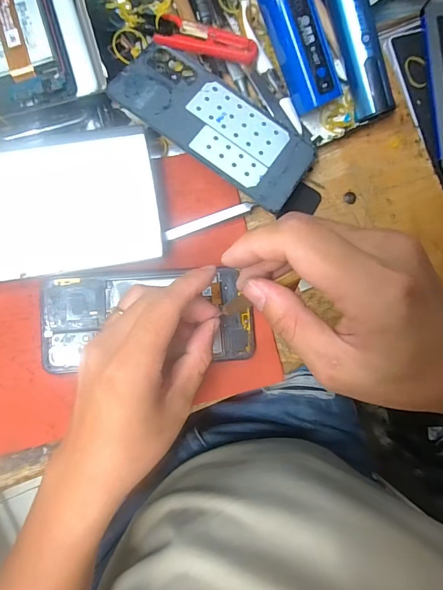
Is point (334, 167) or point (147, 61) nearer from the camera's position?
point (147, 61)

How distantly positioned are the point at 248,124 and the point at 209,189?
59 millimetres

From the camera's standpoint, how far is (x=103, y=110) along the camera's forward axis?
310mm

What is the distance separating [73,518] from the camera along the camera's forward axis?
0.229 metres

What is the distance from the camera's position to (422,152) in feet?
1.128

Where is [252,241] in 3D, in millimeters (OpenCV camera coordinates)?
(14, -25, 176)

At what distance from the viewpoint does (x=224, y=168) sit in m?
0.295

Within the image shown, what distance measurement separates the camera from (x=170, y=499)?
0.363 metres

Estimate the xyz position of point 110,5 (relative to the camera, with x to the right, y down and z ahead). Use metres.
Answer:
(-0.092, -0.239, 0.317)

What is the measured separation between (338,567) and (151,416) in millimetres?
156

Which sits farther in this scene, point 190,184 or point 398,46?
point 398,46

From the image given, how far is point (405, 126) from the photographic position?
1.123 feet

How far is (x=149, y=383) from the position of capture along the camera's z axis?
0.214 meters

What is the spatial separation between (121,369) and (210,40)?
26.3cm

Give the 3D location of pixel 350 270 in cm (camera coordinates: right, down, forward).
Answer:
(5.2, -1.0, 15.5)

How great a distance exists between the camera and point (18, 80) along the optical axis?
0.284 m

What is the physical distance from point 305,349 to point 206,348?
85mm

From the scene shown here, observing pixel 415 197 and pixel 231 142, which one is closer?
pixel 231 142

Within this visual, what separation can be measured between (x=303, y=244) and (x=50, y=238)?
28.0cm

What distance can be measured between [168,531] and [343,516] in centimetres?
14.2

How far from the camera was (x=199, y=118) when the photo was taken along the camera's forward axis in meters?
0.300
